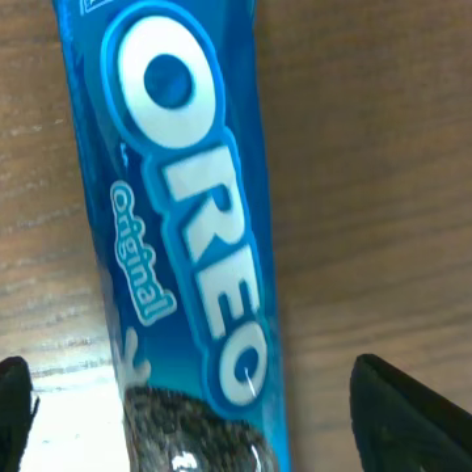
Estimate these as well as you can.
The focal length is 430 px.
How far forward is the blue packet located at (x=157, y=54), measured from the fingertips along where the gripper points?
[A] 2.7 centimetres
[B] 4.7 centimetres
A
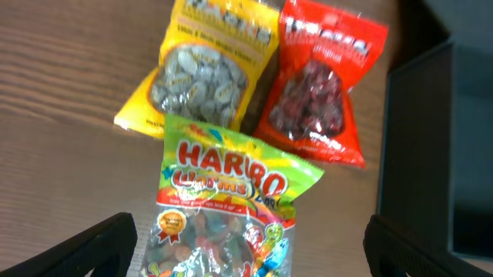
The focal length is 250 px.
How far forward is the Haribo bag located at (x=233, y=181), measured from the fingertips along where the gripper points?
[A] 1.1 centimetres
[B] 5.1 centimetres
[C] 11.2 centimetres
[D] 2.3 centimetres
C
